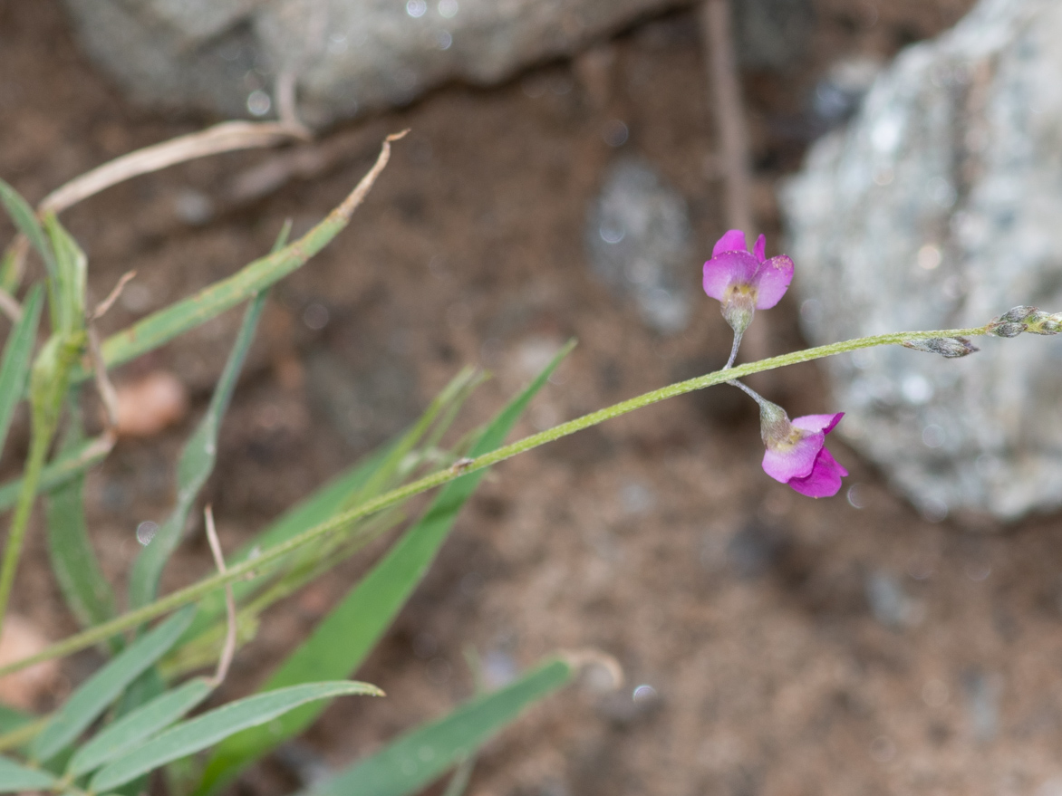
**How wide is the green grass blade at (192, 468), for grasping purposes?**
0.3 centimeters

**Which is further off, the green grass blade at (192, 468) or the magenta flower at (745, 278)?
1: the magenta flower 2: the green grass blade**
2

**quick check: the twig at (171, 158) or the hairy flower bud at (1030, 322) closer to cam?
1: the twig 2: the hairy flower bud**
2

